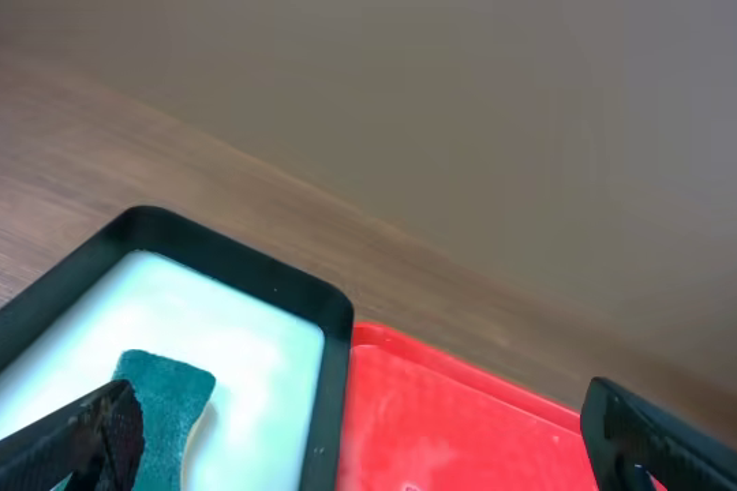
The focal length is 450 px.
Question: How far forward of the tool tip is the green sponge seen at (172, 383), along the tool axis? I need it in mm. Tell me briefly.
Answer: 109 mm or so.

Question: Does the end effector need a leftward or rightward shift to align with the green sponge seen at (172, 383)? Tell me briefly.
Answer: Left, judging by the image.

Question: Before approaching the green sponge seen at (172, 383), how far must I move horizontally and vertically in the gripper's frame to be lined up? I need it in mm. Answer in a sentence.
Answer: You'd move 102 mm left and 99 mm down.

